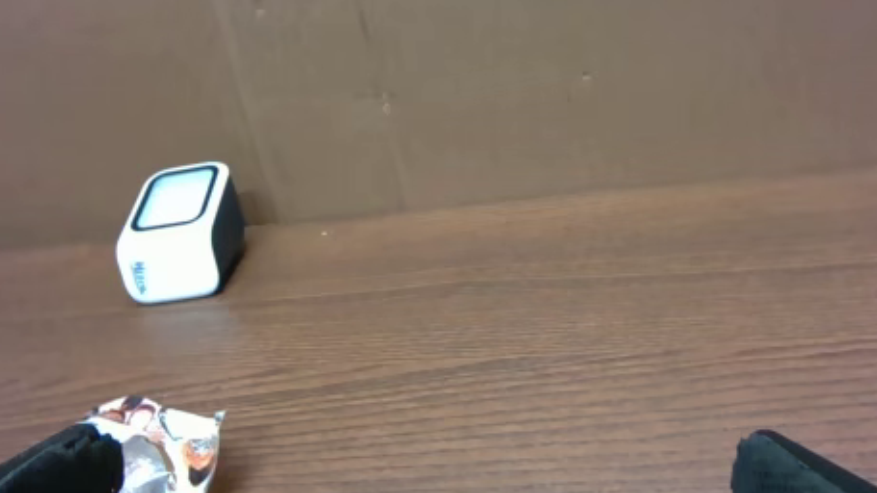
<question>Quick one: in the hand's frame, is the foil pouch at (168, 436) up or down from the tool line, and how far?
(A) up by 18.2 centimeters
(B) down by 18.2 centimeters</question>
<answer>(B) down by 18.2 centimeters</answer>
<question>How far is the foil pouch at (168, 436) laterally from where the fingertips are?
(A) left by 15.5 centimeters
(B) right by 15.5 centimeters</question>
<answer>(A) left by 15.5 centimeters</answer>
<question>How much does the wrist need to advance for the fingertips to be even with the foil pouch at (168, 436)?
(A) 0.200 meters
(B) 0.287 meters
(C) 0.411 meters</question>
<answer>(A) 0.200 meters</answer>
